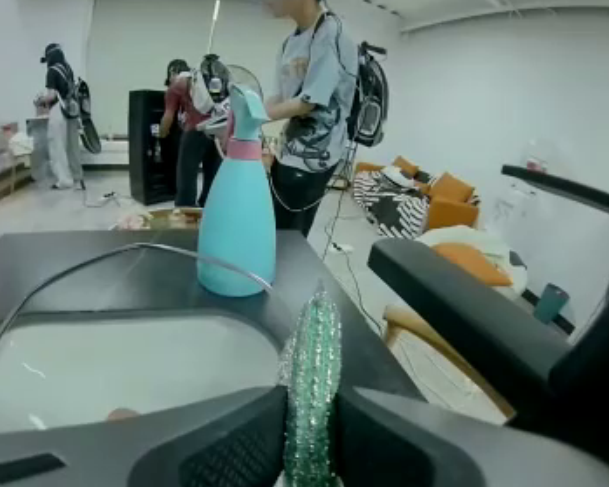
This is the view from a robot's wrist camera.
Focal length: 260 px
What's the range from the camera to the point at (236, 269), in centimeters? A rough figure will do. Just the number.
Answer: 24
From the camera, how far is the point at (440, 145), in centimeters? A rough figure will do. Just the number.
Answer: 291
So is the teal spray bottle at (232, 227) further from the camera than 37 cm, would you say?
Answer: No.
Ranking the point at (477, 150) and the point at (529, 215) by distance from the camera, which comes out farther?
Answer: point at (477, 150)
What's the distance to the point at (489, 192) from the camera position, in centimeters? A rough figure will do. Just the number.
Answer: 230
Depth of the point at (192, 325) from the viewer, in centimeters? A rough figure will do. Just the number.
Answer: 23
The point at (192, 325) and the point at (236, 269): distance, in centimeters? A rough figure will do. Just the number.
Answer: 7
